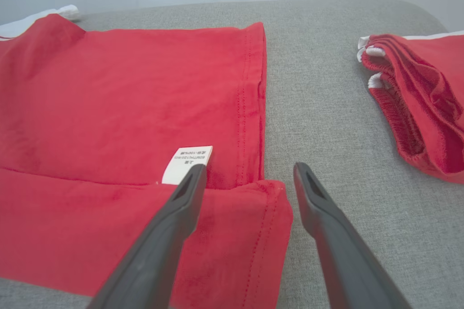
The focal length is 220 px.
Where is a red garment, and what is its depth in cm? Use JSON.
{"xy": [453, 94], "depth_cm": 13.2}
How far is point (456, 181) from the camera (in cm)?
15.9
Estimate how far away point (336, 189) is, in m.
0.158
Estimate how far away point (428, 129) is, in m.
0.142
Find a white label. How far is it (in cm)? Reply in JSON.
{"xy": [189, 156], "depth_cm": 15.7}
